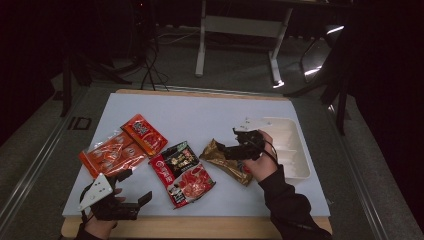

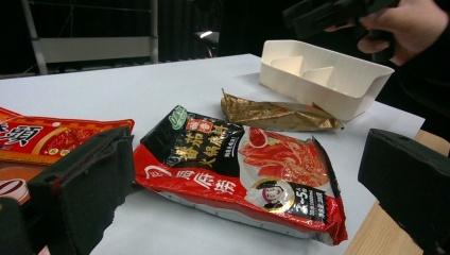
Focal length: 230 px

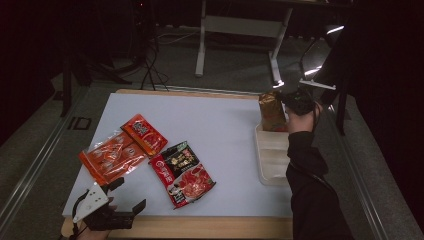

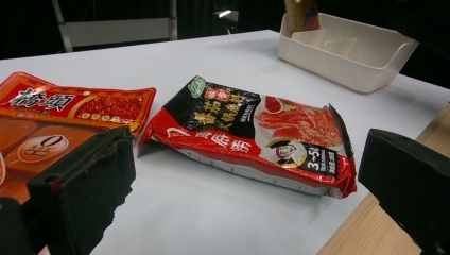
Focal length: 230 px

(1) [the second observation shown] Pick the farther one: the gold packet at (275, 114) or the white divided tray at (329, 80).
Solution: white divided tray
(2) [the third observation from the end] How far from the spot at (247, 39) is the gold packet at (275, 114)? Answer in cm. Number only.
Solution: 115.1
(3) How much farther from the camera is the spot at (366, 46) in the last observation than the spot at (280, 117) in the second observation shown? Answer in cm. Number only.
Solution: 13.8
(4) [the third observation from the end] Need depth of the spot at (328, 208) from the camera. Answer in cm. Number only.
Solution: 18.7
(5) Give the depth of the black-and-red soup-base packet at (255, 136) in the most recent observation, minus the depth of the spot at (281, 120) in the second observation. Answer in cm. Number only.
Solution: -11.0
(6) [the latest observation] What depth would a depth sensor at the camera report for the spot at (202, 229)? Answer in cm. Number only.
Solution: 17.4
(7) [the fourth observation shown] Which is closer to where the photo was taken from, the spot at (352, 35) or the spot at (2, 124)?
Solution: spot at (2, 124)
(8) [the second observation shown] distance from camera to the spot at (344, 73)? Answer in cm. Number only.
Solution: 50.3
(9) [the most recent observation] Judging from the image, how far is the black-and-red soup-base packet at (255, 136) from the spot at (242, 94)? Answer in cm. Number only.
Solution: 9.1
